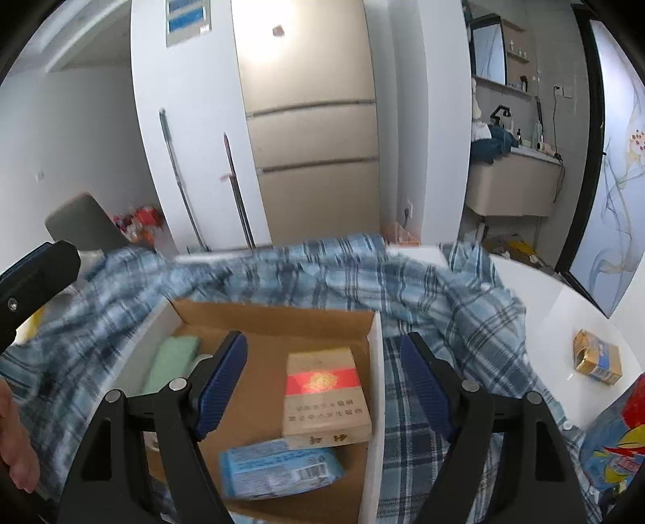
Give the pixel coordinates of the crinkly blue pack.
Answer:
(277, 468)

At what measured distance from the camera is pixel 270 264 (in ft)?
1.088

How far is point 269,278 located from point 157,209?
322.3 cm

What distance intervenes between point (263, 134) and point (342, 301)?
0.868 metres

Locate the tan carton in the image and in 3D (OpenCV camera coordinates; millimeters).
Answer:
[324,393], at (2, 88, 161)

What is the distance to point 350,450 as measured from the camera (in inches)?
5.93

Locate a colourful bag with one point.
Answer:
(617, 439)

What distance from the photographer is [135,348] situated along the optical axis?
196 millimetres

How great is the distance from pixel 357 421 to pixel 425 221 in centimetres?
124.2

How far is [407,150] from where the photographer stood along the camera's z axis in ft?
4.027

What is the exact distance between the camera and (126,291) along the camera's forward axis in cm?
31.3

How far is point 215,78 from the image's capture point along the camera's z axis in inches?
41.50

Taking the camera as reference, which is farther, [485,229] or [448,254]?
[485,229]

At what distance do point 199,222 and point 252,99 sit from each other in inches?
43.47

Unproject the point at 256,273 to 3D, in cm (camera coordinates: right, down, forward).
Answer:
(-8.7, 0.5, 32.3)

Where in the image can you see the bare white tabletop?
(564,306)

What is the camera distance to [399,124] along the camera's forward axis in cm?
126.0

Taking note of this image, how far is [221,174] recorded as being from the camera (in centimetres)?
143.4

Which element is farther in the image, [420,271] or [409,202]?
[409,202]

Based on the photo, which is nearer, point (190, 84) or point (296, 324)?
point (296, 324)

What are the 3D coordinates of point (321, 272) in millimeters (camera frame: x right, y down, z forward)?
(-1, 5, 326)
